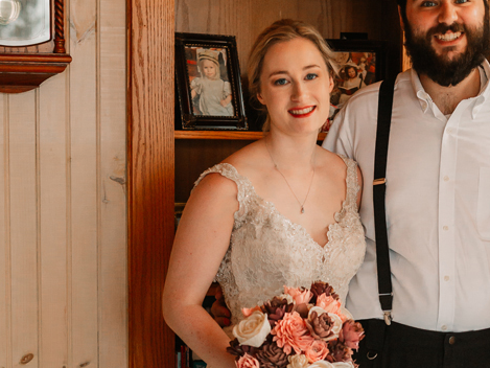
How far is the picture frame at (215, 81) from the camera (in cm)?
249.8
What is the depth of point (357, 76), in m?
2.629
